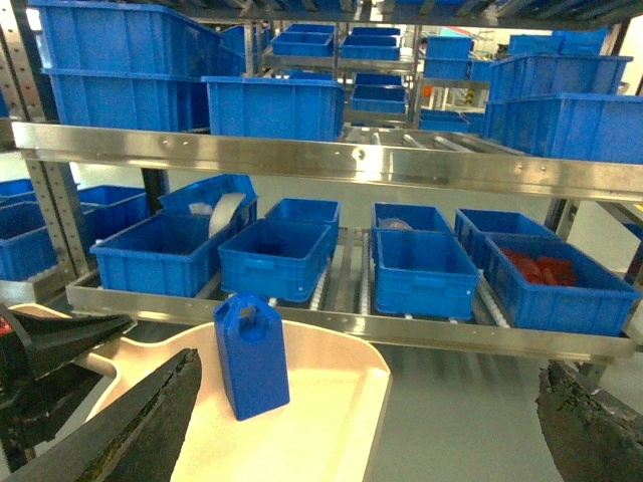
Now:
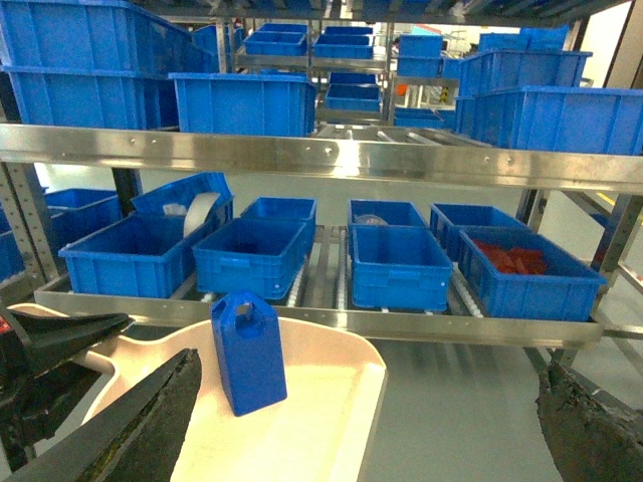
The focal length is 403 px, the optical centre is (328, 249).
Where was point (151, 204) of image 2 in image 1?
[177, 203]
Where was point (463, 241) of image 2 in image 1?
[490, 248]
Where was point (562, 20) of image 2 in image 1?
[600, 23]
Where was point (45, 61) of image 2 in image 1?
[84, 64]
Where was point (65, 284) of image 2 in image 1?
[95, 280]
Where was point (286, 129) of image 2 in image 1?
[316, 133]
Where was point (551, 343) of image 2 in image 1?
[579, 357]
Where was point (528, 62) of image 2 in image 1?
[564, 67]
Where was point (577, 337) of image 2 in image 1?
[607, 352]
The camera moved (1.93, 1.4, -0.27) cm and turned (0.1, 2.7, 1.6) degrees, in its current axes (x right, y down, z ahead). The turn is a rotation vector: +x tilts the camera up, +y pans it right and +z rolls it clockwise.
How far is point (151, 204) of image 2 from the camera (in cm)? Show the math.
Same point in image 1: (177, 203)
Lens distortion: small
Without the rotation = (177, 203) rotated by (-0.1, -2.7, -1.6) degrees = (154, 207)
Disparity in x = 154 − 151 = 3 px, too small to triangulate
Depth ≈ 172.9 cm
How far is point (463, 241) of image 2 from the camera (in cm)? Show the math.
Same point in image 1: (490, 248)
Lens distortion: small
Without the rotation = (490, 248) rotated by (-0.1, -2.7, -1.6) degrees = (468, 245)
Disparity in x = 468 − 463 = 5 px, too small to triangulate
Depth ≈ 162.9 cm
